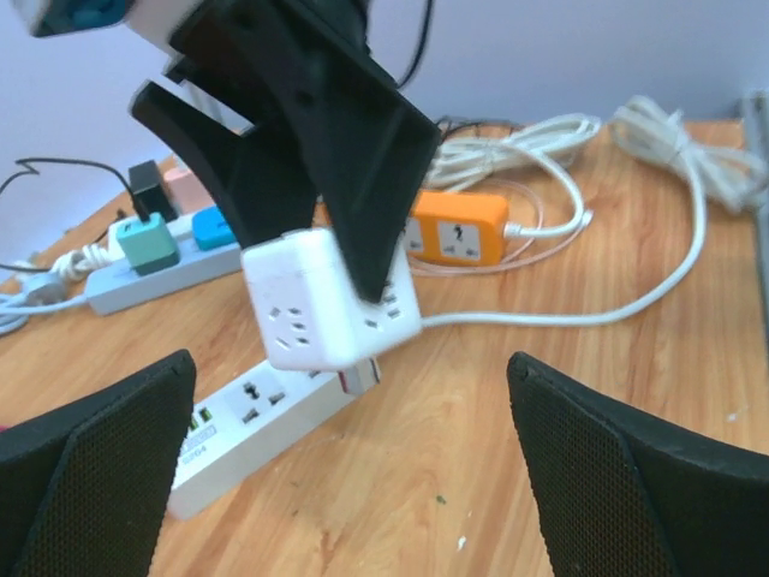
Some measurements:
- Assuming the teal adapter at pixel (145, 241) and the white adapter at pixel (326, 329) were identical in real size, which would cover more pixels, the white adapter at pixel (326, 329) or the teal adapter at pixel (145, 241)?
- The white adapter.
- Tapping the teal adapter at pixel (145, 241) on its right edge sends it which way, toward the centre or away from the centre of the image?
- Away from the centre.
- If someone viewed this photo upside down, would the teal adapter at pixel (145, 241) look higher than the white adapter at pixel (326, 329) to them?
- No.
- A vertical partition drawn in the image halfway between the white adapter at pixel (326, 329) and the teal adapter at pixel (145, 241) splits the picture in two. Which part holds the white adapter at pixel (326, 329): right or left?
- Right.
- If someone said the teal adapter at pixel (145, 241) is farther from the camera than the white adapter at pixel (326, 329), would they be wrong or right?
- Right.
